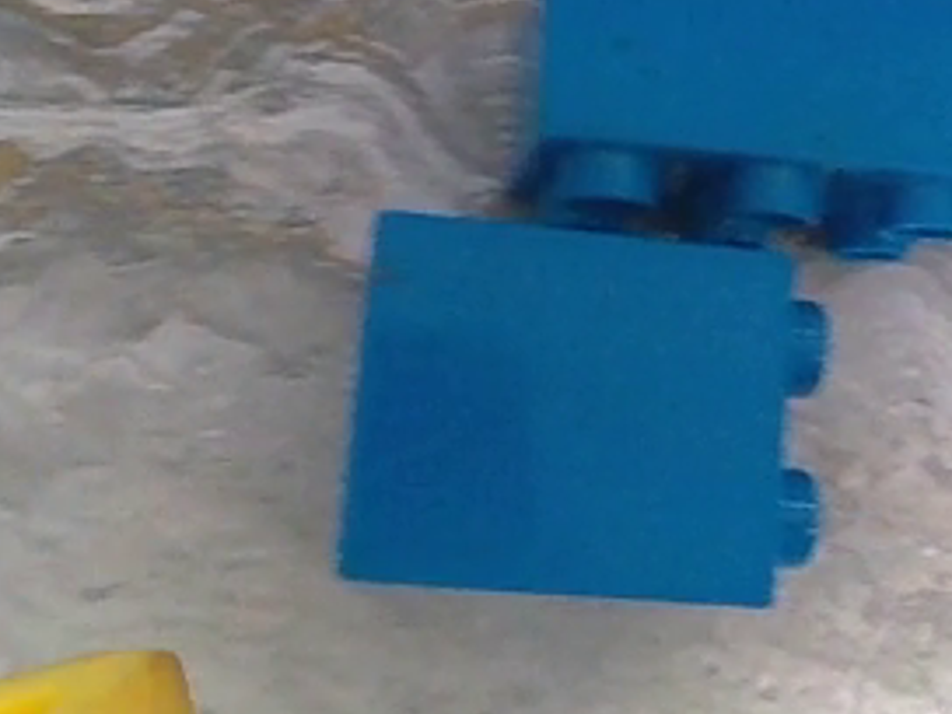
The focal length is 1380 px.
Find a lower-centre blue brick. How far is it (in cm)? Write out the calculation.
Pixel: (575, 393)
Opposite edges: (358, 395), (780, 428)
Span in pixels = sqrt((780 - 358)^2 + (428 - 395)^2) = 423 px
Physical span ≈ 3.7 cm
Depth = focal length * physical span / span in pixels = 1380 * 3.7 / 423 = 12.1 cm
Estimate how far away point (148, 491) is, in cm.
14.2
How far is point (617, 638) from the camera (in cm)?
14.8
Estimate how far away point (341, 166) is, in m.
0.152
